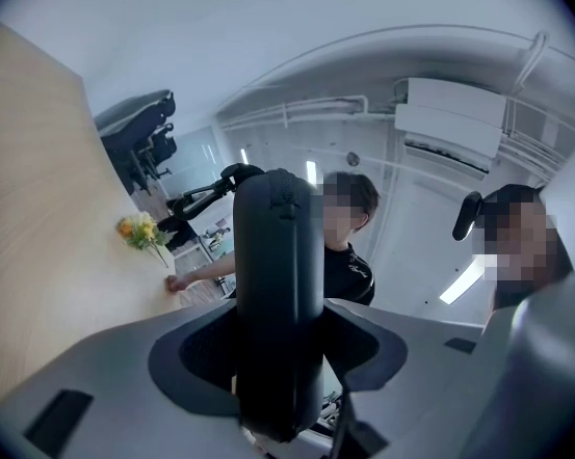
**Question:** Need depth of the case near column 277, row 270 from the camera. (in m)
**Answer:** 0.088 m

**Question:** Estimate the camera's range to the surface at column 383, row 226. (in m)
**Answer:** 2.568 m

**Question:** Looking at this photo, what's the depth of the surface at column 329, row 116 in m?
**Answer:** 1.682 m

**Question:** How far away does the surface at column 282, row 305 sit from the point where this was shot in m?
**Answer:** 0.086 m

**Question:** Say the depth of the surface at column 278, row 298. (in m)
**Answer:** 0.086 m

